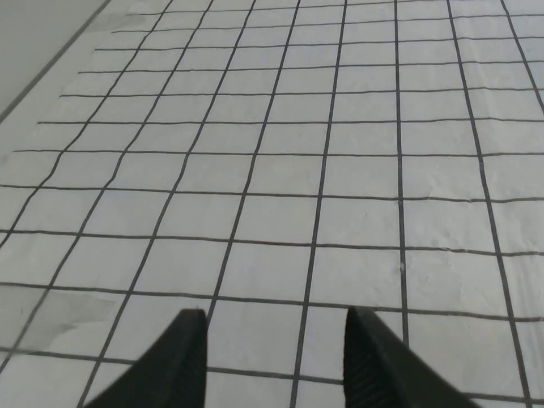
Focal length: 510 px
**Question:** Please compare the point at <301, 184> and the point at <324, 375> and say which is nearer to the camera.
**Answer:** point at <324, 375>

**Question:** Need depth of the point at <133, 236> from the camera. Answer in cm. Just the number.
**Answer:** 28.9

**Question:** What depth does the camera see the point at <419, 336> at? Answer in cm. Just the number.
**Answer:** 22.7

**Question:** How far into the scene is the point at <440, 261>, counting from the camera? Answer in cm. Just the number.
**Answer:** 25.7

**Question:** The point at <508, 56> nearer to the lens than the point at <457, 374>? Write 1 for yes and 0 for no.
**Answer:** 0

